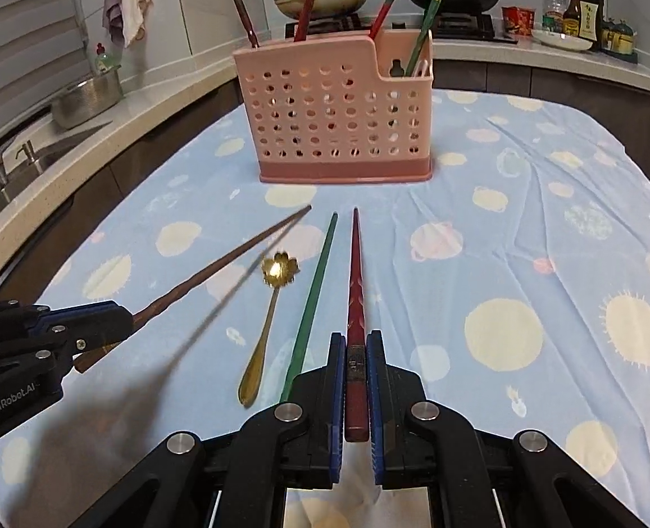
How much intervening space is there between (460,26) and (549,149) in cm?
77.4

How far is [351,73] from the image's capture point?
10.66 inches

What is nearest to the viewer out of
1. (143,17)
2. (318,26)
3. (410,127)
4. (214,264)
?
(214,264)

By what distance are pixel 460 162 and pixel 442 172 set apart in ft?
0.11

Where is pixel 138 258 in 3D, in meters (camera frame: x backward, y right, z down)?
(-0.309, -0.184, -0.005)

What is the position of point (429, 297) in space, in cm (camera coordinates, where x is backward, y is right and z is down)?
(-22.5, 6.9, 2.3)

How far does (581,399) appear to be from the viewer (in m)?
0.15

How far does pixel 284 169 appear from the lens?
0.36 m

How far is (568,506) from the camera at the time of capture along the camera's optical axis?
0.04m

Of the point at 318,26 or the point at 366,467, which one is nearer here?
the point at 366,467

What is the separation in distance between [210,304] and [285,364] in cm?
8.3

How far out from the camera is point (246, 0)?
1051 mm

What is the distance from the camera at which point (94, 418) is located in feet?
0.61

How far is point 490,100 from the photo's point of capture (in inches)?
19.01

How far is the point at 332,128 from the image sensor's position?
0.32 m

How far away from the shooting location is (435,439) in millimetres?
64

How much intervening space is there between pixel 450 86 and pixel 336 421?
90.3 cm

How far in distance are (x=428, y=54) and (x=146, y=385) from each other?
0.37 meters

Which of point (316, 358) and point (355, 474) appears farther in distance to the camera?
point (316, 358)

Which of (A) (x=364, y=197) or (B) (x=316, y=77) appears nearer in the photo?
(B) (x=316, y=77)

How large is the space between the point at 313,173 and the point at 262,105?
89mm

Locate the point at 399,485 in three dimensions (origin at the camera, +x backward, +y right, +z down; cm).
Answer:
(-6.2, 1.5, 4.7)

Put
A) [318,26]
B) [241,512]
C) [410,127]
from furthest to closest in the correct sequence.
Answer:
[318,26] > [410,127] > [241,512]
